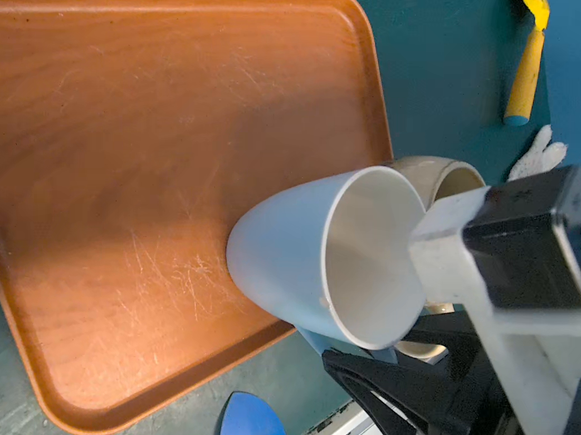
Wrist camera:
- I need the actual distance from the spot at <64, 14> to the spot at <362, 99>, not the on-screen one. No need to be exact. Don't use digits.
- Two hundred thirty-two millimetres.
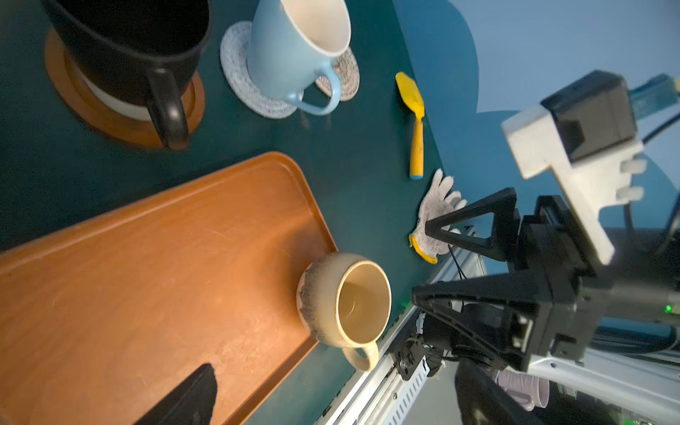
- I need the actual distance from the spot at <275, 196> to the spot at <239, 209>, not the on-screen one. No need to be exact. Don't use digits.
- Forty-five millimetres.
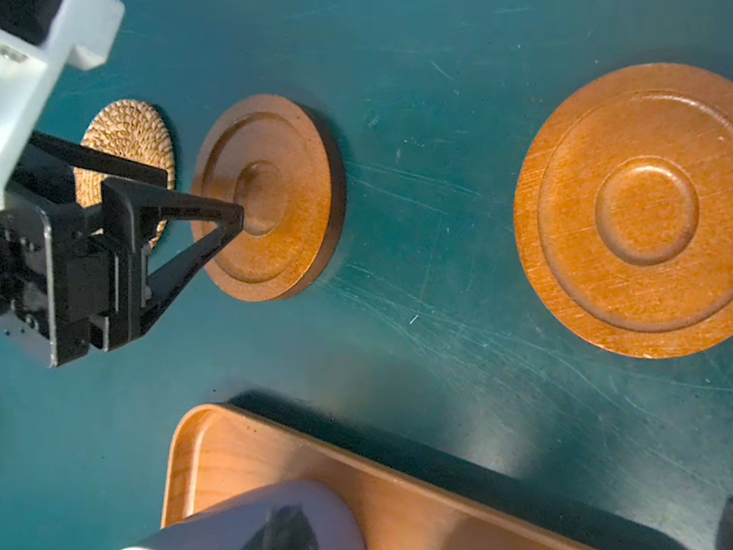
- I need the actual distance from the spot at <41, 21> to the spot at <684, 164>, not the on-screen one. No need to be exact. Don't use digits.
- Two hundred forty-three millimetres.
